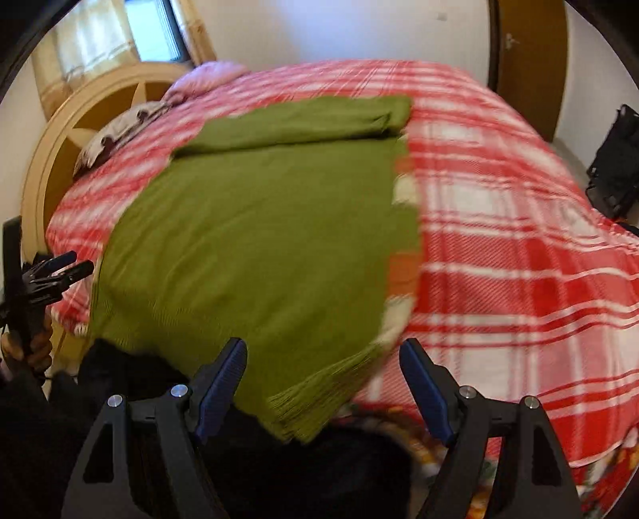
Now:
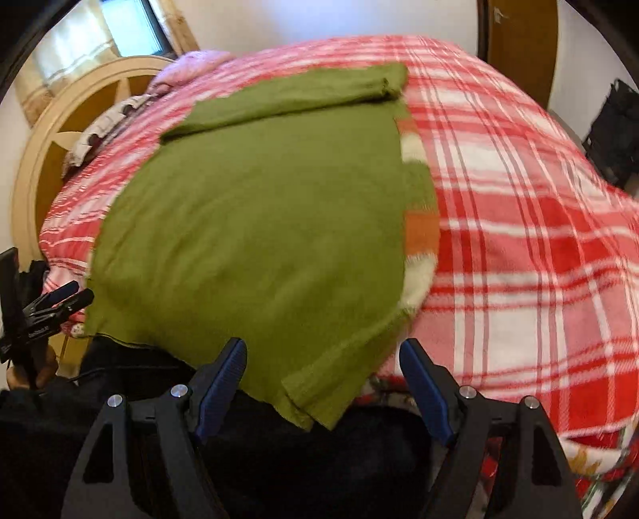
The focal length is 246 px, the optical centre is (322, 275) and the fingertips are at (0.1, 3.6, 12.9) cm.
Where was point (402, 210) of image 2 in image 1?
[388, 253]
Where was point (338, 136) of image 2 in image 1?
[337, 173]
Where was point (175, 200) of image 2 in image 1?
[180, 221]
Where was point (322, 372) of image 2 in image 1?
[305, 393]
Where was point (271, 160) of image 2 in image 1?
[273, 192]
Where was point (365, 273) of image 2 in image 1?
[348, 309]
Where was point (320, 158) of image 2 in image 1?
[318, 195]
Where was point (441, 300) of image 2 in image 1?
[417, 337]
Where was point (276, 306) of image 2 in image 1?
[267, 331]
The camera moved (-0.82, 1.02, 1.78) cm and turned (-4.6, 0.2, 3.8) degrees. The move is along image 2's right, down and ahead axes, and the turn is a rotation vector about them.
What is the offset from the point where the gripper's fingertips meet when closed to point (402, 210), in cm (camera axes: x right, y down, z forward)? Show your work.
In image 1: (388, 253)
Lens distortion: too large to triangulate
Estimated depth: about 16.2 cm
Right of the camera: about 5.7 cm
Down from the camera: about -4.5 cm
Offset = (right, down, depth) - fingertips = (5.7, -4.5, 16.2) - (0.1, 3.6, 12.9) = (5.6, -8.1, 3.3) cm
Between the fingers? no
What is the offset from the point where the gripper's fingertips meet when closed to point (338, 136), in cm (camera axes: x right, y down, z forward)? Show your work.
In image 1: (337, 173)
Lens distortion: too large to triangulate
Estimated depth: about 21.8 cm
Right of the camera: about 1.7 cm
Down from the camera: about -13.9 cm
Offset = (right, down, depth) - fingertips = (1.7, -13.9, 21.8) - (0.1, 3.6, 12.9) = (1.6, -17.5, 8.9) cm
Between the fingers? no
